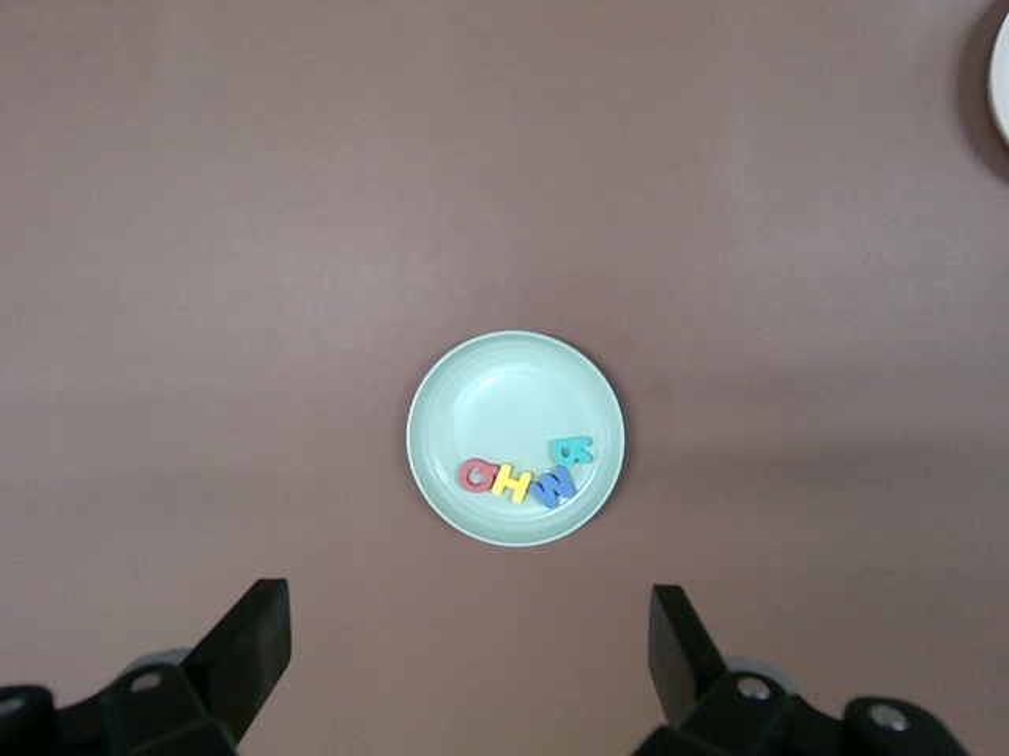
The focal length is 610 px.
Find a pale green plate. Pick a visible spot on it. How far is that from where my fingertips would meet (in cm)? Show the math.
Where the fingertips would meet: pixel (471, 615), depth ≈ 16.4 cm
Pale green plate: pixel (510, 392), depth ≈ 57.6 cm
Ahead = object depth - fingertip depth = 57.6 - 16.4 = 41.2 cm
Right of the fingertips ≈ 1.1 cm
Down from the fingertips ≈ -5.5 cm
Total distance = √(ahead² + right² + down²) = √(41.2² + 1.1² + (-5.5)²) = 41.6 cm
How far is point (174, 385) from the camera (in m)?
0.601
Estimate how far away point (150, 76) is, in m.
0.574
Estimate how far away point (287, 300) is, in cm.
58.5
